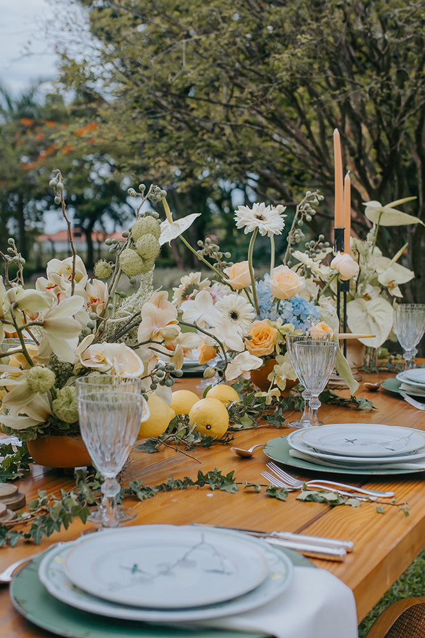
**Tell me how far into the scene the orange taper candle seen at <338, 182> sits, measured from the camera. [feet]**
around 6.0 feet

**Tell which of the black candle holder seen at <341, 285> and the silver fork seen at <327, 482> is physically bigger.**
the black candle holder

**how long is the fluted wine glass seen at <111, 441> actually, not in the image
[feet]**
around 0.5 feet

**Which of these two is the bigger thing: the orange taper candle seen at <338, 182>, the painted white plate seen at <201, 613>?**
the painted white plate

